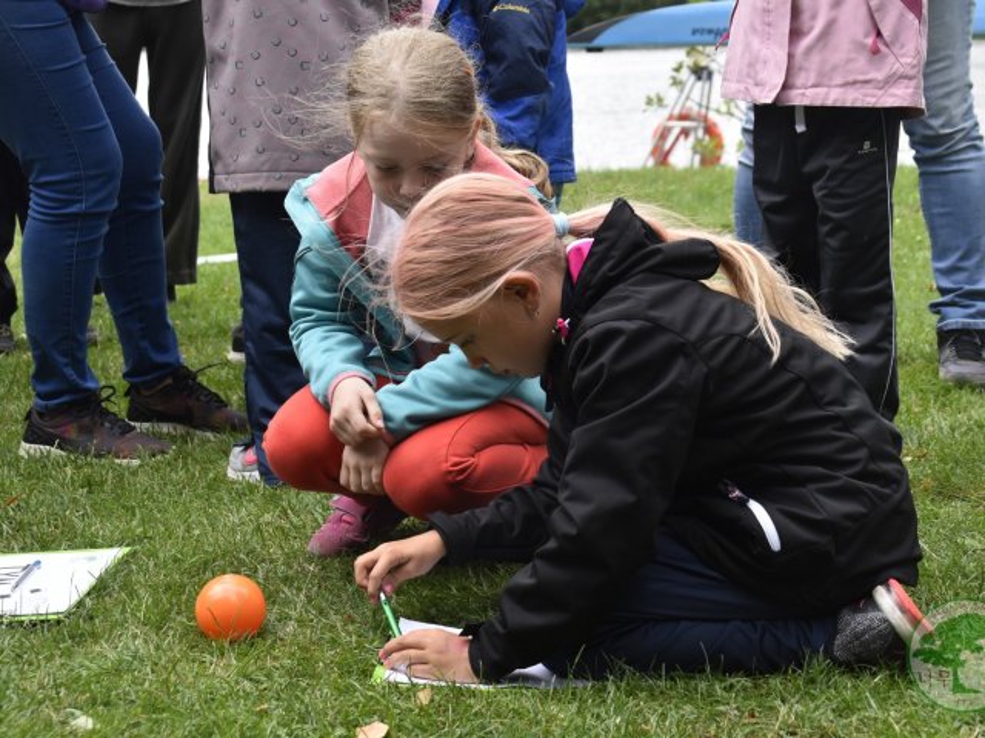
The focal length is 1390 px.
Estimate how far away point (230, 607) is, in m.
2.439
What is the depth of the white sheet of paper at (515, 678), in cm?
225.6
